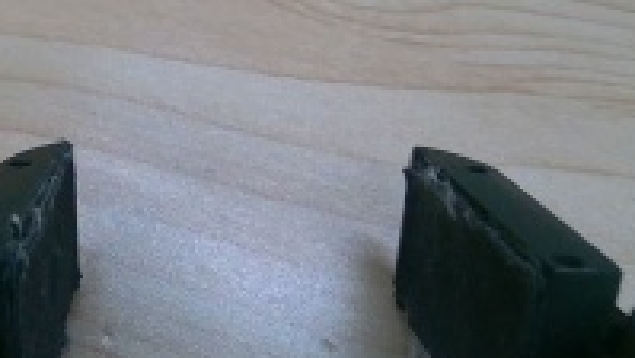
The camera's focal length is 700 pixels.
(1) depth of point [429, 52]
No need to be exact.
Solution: 138 millimeters
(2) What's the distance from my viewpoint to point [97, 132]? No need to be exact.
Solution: 117 millimeters
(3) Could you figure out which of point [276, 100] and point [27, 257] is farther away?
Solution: point [276, 100]
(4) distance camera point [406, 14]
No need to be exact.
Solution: 142 millimeters
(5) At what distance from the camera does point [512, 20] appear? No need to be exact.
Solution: 146 millimeters
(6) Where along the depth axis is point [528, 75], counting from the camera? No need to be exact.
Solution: 140 millimeters
